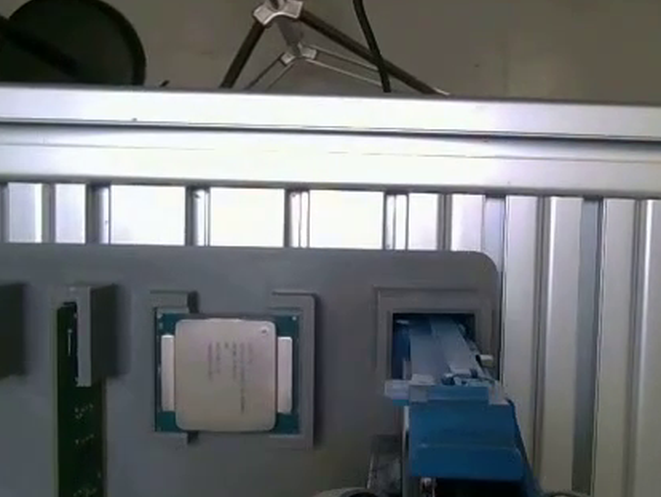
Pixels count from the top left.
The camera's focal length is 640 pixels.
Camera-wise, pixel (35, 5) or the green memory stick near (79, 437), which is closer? the green memory stick near (79, 437)
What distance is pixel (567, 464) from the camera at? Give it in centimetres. 24.9 centimetres
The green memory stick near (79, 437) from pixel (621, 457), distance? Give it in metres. 0.213 metres
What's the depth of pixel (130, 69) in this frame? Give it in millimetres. 997 millimetres
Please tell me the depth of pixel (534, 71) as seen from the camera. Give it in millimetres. 1053 millimetres
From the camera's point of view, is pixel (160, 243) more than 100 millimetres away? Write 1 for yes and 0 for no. 1
